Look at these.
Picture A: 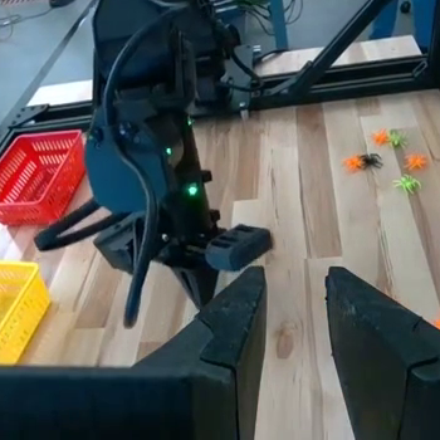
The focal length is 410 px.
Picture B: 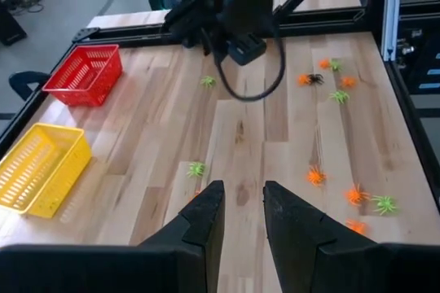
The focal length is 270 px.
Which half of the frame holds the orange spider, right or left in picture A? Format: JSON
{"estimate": "right"}
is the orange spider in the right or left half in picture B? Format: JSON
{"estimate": "right"}
